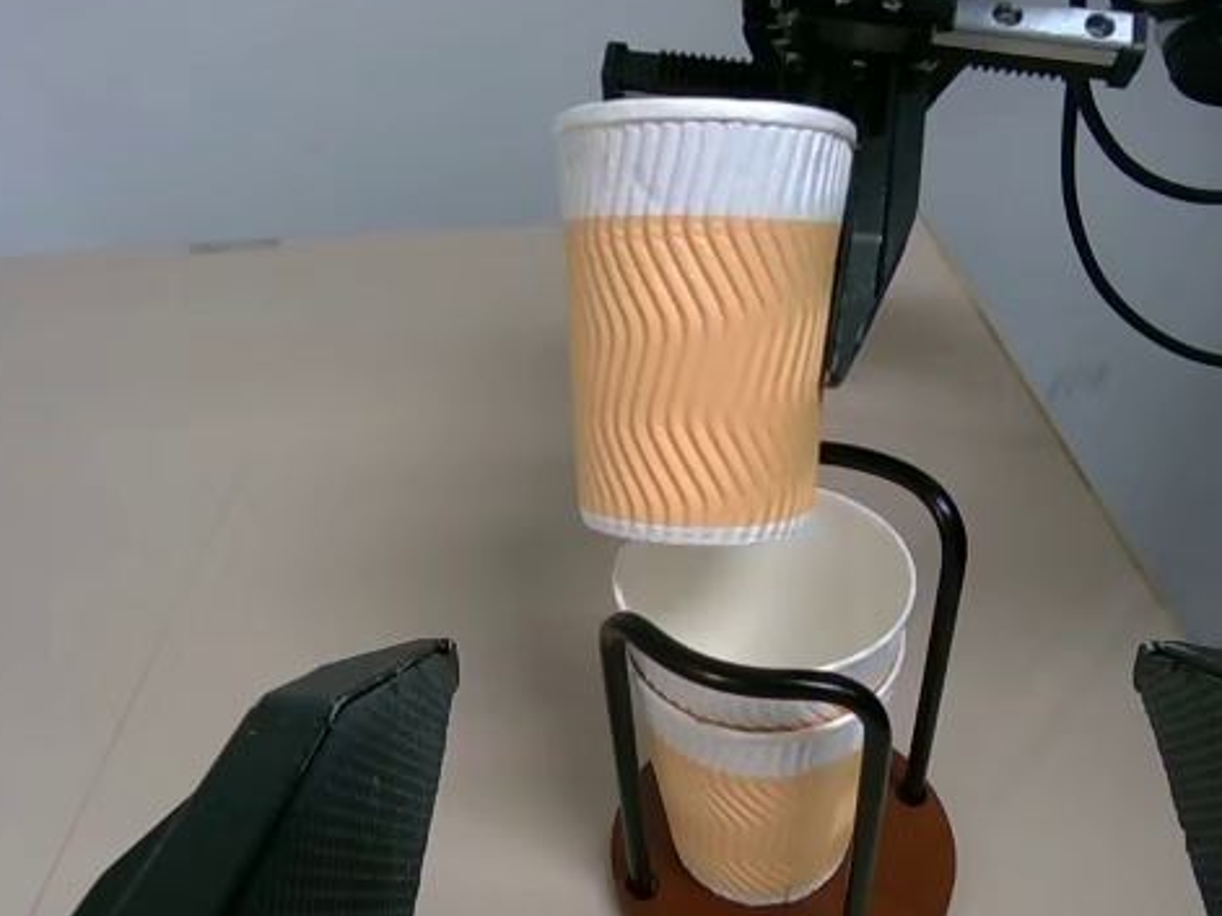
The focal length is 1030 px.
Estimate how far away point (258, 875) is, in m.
0.063
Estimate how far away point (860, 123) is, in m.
0.236
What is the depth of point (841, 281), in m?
0.244
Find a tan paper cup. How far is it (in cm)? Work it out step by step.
Position in the image: (701, 206)
Opposite edges: (704, 99), (704, 543)
Apparent span = 543 - 99 = 444 px
Real span ≈ 8.5 cm
Depth = focal length × real span / apparent span = 1030 × 8.5 / 444 = 19.7 cm
